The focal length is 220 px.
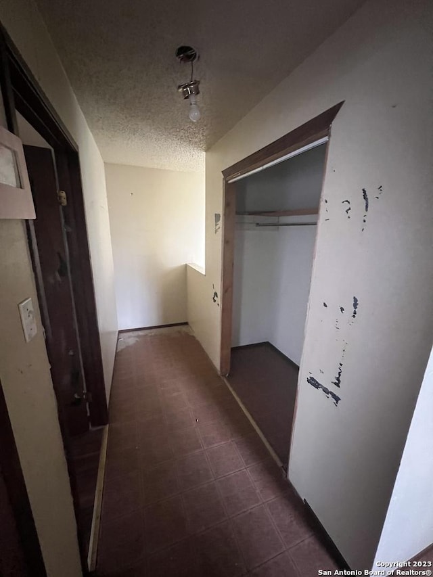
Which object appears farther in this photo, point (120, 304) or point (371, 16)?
point (120, 304)

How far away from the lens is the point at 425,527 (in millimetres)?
1025

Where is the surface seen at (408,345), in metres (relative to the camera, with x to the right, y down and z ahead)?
(0.63, 0.19, 0.73)

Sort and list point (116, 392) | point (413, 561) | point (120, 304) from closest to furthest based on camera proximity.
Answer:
1. point (413, 561)
2. point (116, 392)
3. point (120, 304)

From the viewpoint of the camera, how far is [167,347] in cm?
299

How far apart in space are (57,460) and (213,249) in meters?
1.94

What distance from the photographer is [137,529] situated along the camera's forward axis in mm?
1172

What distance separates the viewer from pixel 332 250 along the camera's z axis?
99cm

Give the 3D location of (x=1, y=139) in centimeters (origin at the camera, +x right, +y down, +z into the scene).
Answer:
(-49, -34, 51)

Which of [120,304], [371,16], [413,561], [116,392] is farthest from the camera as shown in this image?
[120,304]

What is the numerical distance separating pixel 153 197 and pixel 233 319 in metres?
1.97

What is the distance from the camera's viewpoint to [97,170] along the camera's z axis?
2.22 m

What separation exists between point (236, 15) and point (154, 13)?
305 mm

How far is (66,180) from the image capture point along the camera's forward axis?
138cm

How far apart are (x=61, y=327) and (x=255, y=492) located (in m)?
1.63

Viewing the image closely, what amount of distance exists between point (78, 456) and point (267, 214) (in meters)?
2.62

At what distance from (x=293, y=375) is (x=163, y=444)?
1.52m

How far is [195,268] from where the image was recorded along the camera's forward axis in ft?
10.0

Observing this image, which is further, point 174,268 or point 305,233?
point 174,268

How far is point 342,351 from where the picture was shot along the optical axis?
98cm

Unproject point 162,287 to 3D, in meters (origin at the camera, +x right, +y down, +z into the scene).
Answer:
(-0.84, -0.02, 3.43)

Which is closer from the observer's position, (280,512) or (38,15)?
(38,15)

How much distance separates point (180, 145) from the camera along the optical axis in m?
2.18
